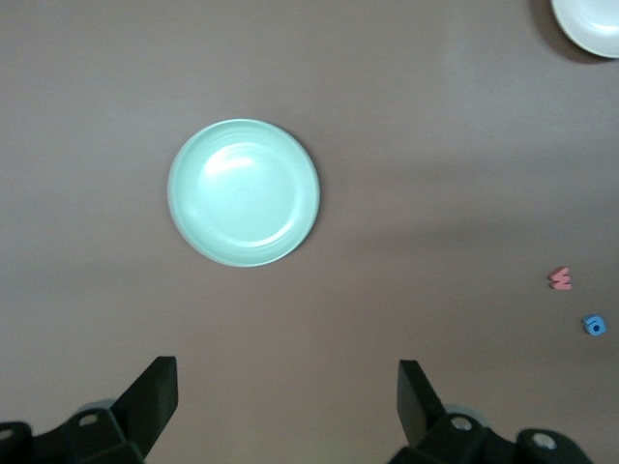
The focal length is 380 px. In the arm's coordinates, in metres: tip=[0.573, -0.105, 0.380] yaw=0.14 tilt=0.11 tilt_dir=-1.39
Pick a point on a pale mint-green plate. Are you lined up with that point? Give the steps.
Pale mint-green plate: at (244, 190)
Spot straight below the gripper: (303, 230)
Gap right in the image ≈ -0.082 m
Gap up in the image ≈ 0.056 m
Image right, in the arm's axes = (cos(yaw), sin(yaw)) = (cos(0.14), sin(0.14)) = (0.990, 0.140)
Image up, in the arm's axes = (-sin(yaw), cos(yaw)) = (-0.140, 0.990)
Move = gap right × image right + gap up × image up = -0.082 × (0.990, 0.140) + 0.056 × (-0.140, 0.990) = (-0.089, 0.044) m
Target = tip + move = (0.573, -0.105) + (-0.089, 0.044) = (0.484, -0.061) m
Length of the move = √((-0.089)² + 0.044²) = 0.099 m
Lined up (within 0.02 m)? 0.099 ≥ 0.02, so no
